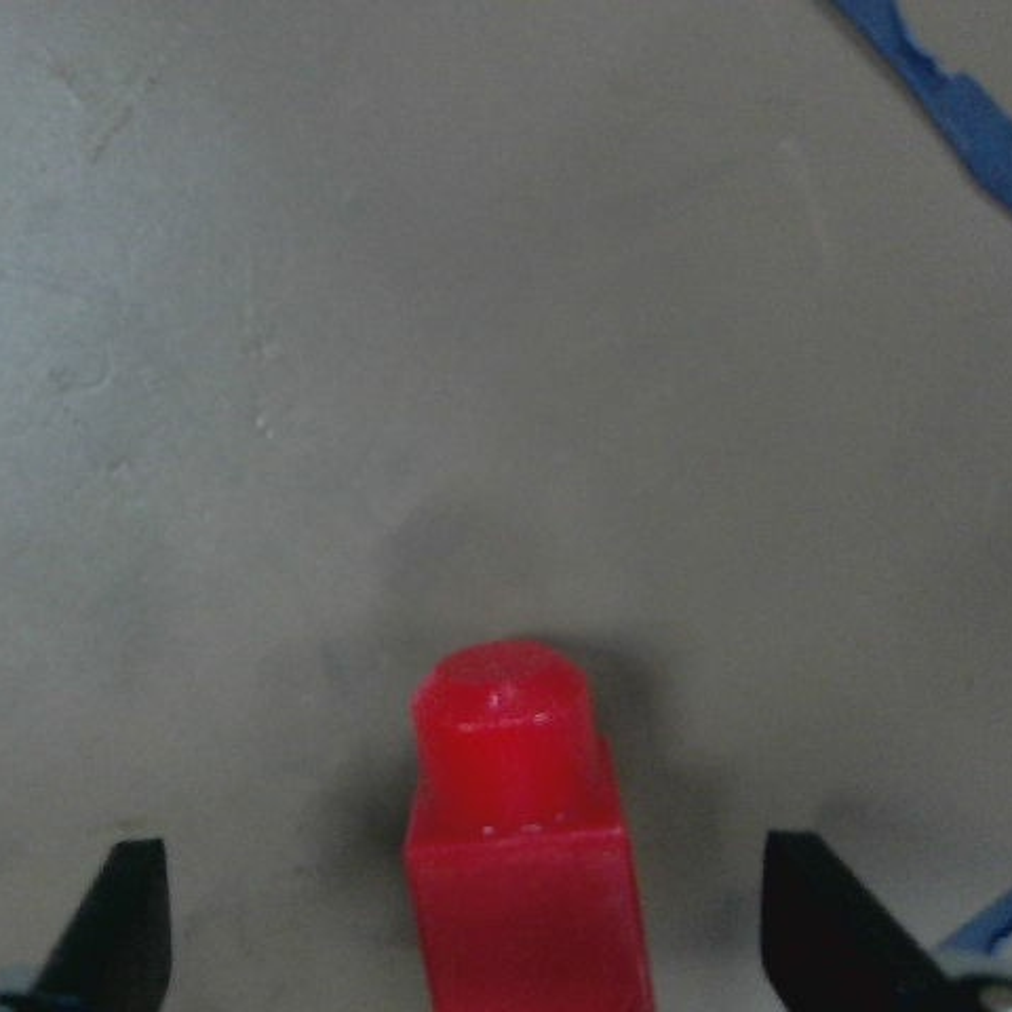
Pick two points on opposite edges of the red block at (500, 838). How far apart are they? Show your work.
True span ≈ 3.0 cm
Edges: (406, 853), (623, 819)
Apparent span = sqrt((623 - 406)^2 + (853 - 819)^2) = 220 px
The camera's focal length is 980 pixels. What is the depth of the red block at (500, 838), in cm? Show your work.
Depth = focal length * true span / apparent span = 980 * 3.0 / 220 = 13.4 cm
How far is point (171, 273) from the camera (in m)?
0.155
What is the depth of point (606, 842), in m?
0.131
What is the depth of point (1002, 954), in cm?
15.9
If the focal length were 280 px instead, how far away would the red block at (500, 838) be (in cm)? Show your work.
Depth = focal length * true span / apparent span = 280 * 3.0 / 220 = 3.8 cm
